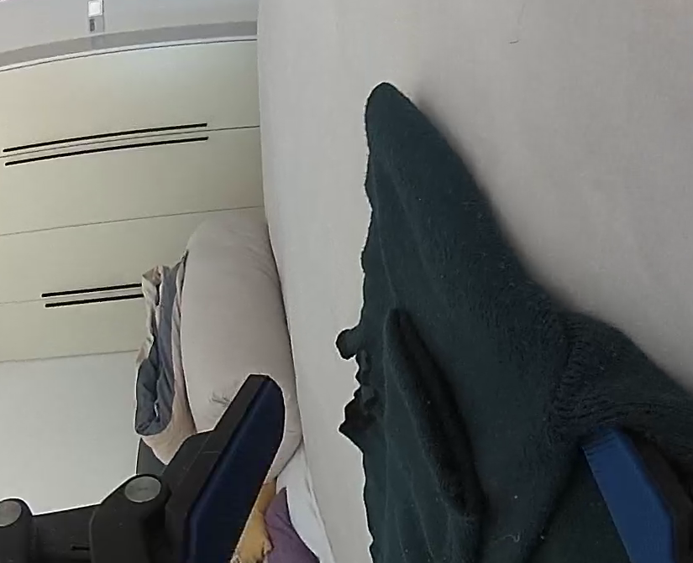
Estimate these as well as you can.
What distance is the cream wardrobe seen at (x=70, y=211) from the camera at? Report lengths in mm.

Approximately 2727 millimetres.

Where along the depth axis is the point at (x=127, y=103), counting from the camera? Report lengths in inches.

About 100.0 inches.

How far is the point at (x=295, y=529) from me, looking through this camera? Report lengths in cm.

That's 146.6 centimetres.

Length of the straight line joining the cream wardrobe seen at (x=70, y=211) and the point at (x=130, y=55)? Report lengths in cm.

About 94.8 centimetres apart.

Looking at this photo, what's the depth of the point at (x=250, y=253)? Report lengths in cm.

166.8 centimetres or so.

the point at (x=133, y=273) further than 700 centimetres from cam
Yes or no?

No.

